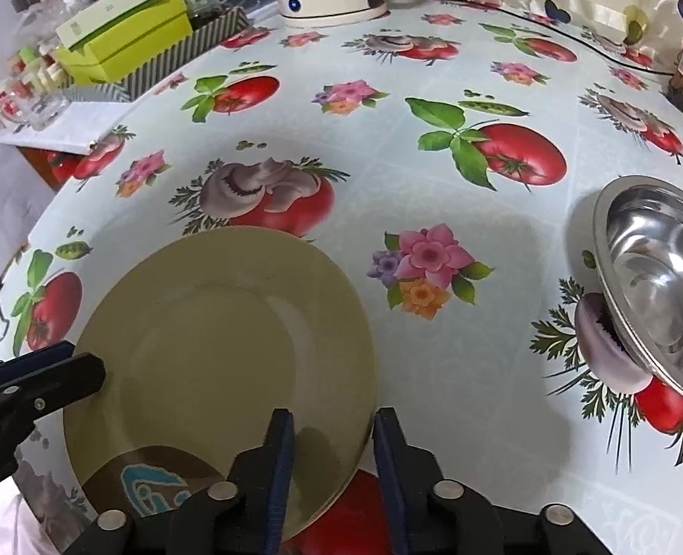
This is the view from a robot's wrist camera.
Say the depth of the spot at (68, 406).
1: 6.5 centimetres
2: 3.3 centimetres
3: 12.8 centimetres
3
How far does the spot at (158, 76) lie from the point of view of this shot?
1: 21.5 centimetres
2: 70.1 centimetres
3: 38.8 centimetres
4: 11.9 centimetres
3
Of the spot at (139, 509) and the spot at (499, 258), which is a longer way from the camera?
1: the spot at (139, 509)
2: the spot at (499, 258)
2
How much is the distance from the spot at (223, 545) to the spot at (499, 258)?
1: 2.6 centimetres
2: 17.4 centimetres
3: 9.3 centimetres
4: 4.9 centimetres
2
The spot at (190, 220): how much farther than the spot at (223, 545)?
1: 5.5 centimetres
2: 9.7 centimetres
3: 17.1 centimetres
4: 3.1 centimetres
3
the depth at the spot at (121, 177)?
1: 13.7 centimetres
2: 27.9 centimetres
2
